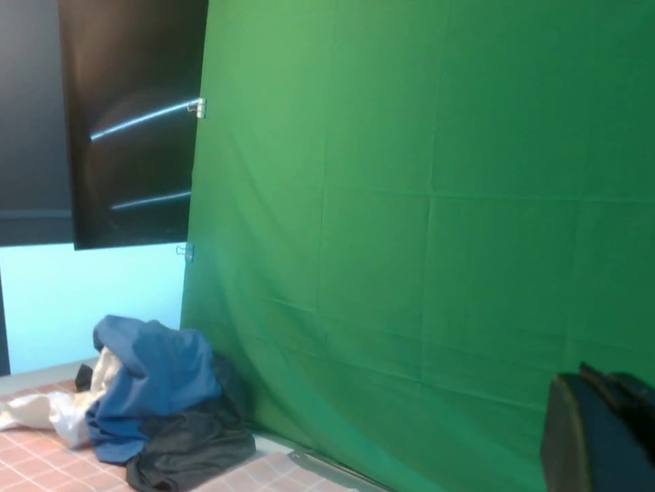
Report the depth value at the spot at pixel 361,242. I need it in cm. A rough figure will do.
88 cm

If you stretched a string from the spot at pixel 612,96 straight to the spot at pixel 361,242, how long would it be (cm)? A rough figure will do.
38 cm

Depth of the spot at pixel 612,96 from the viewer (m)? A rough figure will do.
0.66 m

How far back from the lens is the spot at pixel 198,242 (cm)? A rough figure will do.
113 cm

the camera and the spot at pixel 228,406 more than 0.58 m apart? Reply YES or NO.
YES

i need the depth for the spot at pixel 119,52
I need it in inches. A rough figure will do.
49 in

